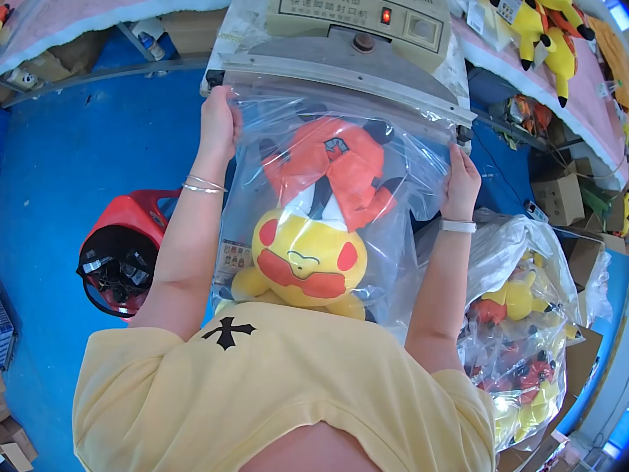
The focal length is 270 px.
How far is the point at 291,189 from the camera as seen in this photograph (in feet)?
1.10

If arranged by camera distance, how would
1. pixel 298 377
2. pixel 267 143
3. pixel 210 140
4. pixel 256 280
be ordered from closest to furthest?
pixel 298 377
pixel 210 140
pixel 267 143
pixel 256 280

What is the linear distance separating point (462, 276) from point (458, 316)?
63mm

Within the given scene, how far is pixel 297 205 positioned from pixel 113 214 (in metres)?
0.55

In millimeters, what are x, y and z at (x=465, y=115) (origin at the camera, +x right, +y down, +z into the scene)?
(244, -182, 339)

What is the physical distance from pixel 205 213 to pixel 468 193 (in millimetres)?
379

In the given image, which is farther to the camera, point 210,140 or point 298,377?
point 210,140

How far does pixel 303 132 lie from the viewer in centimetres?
32.0

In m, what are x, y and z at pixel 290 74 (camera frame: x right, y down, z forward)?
(-0.028, -0.228, 0.326)

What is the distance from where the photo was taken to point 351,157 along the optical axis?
30.5cm

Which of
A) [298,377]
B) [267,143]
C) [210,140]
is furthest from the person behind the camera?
[267,143]

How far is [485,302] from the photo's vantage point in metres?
0.79

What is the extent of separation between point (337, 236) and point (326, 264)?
37 mm

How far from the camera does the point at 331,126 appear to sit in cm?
30.1

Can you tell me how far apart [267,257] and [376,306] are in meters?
0.27

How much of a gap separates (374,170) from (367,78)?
13.2 centimetres

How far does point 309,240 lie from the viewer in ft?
1.08

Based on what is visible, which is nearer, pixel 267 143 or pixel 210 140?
pixel 210 140

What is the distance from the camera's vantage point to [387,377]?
0.729ft

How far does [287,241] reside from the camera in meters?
0.33

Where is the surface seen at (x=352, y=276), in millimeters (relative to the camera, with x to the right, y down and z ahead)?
(54, 56, 364)

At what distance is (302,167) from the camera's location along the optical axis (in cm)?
31.7

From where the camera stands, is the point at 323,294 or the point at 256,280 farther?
the point at 256,280
